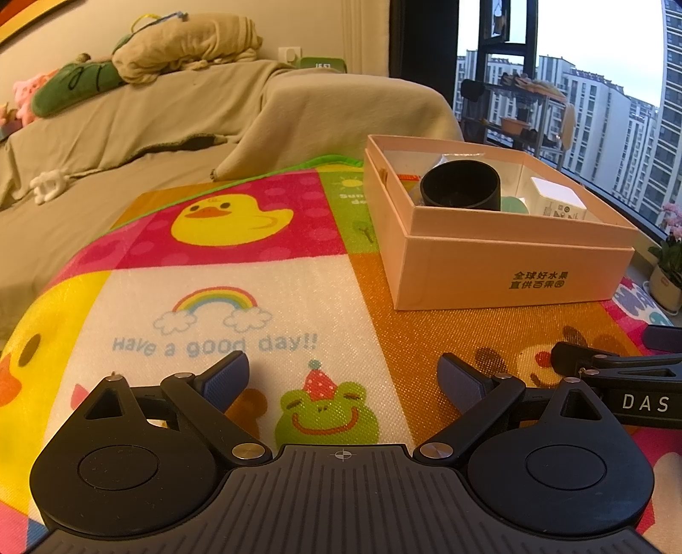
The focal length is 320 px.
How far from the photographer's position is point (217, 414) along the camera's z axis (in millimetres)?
72

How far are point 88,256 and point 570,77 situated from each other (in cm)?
273.7

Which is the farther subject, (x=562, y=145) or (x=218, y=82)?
(x=562, y=145)

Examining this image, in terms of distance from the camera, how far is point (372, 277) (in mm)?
221

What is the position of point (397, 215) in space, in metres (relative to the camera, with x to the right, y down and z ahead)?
(0.033, -0.039, 0.183)

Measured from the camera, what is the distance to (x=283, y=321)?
0.184m

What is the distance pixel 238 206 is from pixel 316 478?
0.997ft

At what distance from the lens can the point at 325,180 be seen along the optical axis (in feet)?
1.234

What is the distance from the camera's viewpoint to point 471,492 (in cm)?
4.8

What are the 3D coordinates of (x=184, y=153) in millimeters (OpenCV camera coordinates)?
(-447, -369, 789)

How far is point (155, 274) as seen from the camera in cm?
21.6

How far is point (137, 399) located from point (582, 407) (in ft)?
0.430

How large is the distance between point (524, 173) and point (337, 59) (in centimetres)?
78.9

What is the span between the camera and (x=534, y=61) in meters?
1.679

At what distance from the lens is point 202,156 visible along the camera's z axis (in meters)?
0.746

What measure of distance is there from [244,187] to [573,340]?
0.363 metres

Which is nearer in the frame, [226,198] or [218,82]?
[226,198]

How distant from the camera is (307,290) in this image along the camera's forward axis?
0.681 ft

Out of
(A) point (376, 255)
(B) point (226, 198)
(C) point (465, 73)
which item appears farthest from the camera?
(C) point (465, 73)

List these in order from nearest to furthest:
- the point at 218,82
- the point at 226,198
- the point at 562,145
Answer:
the point at 226,198 < the point at 218,82 < the point at 562,145

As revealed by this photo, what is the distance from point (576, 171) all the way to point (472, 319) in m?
2.478

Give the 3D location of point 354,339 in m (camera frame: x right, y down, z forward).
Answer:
(0.007, 0.031, 0.175)
